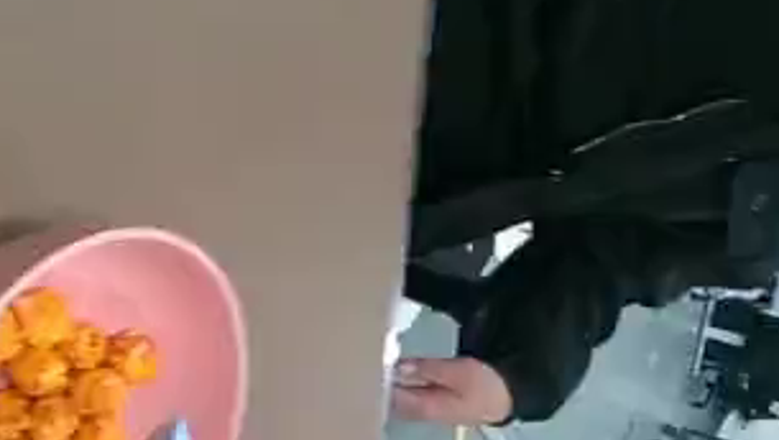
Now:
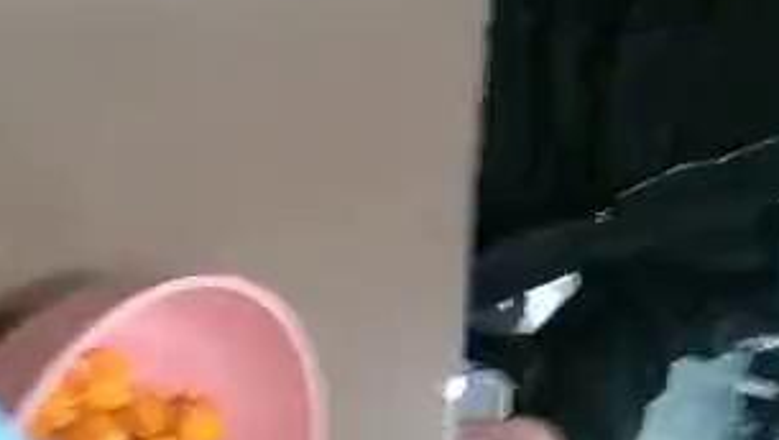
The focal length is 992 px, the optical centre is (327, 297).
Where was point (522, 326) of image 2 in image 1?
[486, 268]
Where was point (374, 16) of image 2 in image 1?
out of view
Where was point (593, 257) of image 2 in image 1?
[545, 209]
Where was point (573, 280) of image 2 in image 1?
[528, 227]
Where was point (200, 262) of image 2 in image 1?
[140, 215]
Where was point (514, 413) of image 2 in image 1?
[460, 354]
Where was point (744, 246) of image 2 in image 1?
[691, 201]
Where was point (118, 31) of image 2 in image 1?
out of view
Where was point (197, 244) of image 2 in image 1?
[140, 193]
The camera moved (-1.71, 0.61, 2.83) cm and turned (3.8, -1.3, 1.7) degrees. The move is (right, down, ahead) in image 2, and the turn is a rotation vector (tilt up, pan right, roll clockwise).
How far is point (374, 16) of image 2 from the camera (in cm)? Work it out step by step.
Same point in image 1: out of view, so can't triangulate
Depth by eye ~ 41.0 cm
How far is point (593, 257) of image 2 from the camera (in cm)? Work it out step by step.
Same point in image 1: (545, 209)
Lens distortion: small
With the camera's turn undone = (545, 209) rotated by (-3.8, 1.3, -1.7) degrees = (566, 268)
Shift in x = 566 - 593 = -27 px
Pixels from centre = 566 - 327 = 239 px
Depth = (focal length * move right - pixels from centre * move ahead) / shift = (992 * (-1.71) - 239 * 2.83) / (-27) = (-1696.32 - 676.37) / (-27) = -2372.69 / (-27) = 87.9 cm
